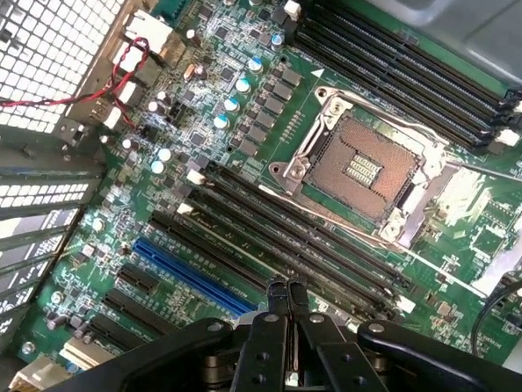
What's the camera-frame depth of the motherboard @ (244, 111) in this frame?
22.1cm.
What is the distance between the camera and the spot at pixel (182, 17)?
22.1cm.
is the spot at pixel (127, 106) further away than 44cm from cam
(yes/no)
No.
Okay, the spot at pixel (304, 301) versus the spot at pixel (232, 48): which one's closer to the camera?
The spot at pixel (304, 301).
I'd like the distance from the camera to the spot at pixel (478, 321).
20.2cm.
